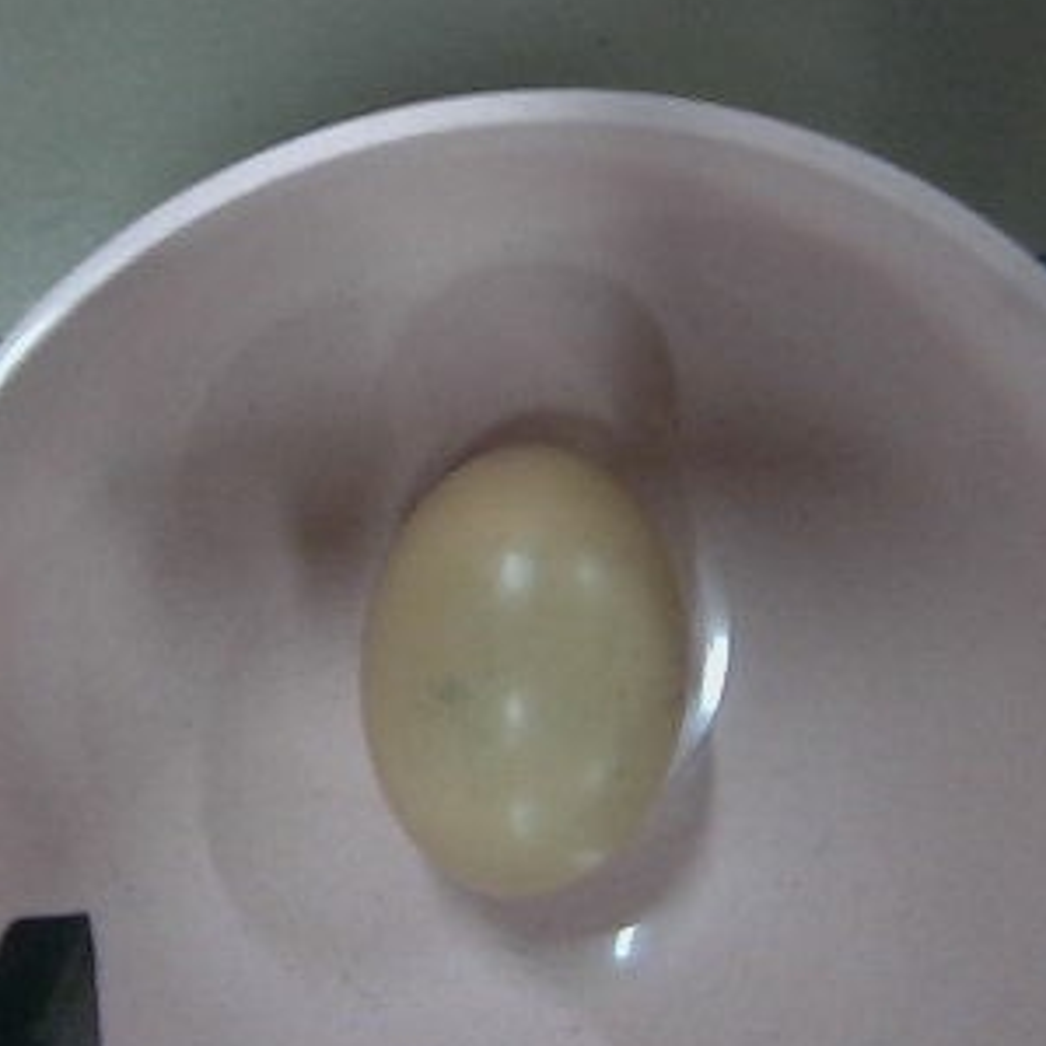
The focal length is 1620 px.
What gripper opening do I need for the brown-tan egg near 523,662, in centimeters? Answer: 4.1
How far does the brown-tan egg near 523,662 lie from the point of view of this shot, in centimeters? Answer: 19.9
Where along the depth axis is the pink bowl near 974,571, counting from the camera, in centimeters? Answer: 20.8
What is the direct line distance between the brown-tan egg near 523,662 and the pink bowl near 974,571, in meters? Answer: 0.060
